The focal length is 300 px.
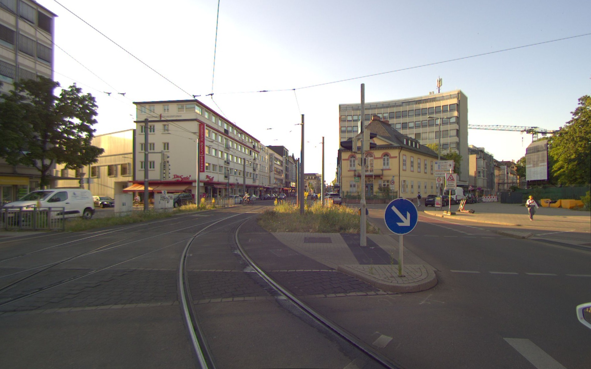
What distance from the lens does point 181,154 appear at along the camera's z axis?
48.2 metres

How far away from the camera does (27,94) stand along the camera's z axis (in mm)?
25005

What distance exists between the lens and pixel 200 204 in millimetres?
28371

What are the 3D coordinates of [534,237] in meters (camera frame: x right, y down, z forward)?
(8.52, 1.76, 10.89)

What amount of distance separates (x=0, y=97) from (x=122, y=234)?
71.1ft

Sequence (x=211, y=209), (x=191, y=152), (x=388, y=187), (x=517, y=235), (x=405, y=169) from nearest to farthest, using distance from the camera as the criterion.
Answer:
(x=517, y=235) → (x=211, y=209) → (x=388, y=187) → (x=191, y=152) → (x=405, y=169)

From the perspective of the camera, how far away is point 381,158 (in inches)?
1988

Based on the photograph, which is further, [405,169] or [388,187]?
[405,169]

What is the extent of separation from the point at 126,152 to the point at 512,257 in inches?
2166

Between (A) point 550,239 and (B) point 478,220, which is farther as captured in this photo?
(B) point 478,220

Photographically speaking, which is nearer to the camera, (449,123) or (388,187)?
(388,187)

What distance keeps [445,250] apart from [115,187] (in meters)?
56.7

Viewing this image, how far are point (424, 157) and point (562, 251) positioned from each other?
54.9m

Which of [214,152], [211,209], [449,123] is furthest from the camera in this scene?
[449,123]

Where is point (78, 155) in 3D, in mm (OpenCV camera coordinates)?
(-19017, -2649, 26284)

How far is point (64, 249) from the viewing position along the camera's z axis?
830cm

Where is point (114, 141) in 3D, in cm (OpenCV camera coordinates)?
(-3405, -800, 5635)

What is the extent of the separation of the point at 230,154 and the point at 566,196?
5593 cm

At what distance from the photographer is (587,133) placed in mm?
45038

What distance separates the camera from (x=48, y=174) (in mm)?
26057

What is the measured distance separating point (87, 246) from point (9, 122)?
19686mm

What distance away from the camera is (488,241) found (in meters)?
9.92

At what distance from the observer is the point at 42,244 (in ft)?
29.9
